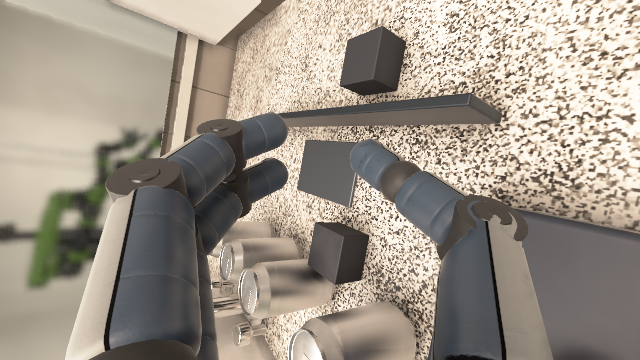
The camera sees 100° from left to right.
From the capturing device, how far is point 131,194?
0.064 meters

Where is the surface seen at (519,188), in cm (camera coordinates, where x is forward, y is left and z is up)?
(21.7, -16.2, -0.7)

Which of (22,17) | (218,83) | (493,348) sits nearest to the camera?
(493,348)

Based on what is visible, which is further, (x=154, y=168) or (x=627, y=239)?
(x=627, y=239)

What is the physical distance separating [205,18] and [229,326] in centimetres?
71.1

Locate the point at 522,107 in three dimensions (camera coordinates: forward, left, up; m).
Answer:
(0.222, -0.167, 0.060)

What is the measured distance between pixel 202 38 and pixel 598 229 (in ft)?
3.037

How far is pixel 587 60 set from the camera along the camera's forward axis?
7.60 inches

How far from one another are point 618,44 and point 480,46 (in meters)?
0.095

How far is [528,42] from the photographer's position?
0.223m

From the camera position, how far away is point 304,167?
462 mm

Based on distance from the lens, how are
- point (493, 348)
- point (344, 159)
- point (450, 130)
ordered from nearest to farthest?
point (493, 348), point (450, 130), point (344, 159)

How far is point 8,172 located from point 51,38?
12.58 inches

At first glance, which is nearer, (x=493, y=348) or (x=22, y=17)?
(x=493, y=348)

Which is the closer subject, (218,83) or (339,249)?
(339,249)

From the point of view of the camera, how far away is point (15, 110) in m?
0.598

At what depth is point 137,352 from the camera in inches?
1.47

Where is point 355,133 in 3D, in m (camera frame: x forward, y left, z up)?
(0.378, -0.050, 0.066)

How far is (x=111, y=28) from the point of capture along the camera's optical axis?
0.671 m

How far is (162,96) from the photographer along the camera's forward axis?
0.755 m

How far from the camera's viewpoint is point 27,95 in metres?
0.605

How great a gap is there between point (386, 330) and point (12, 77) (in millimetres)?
888

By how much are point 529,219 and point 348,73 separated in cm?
24.7
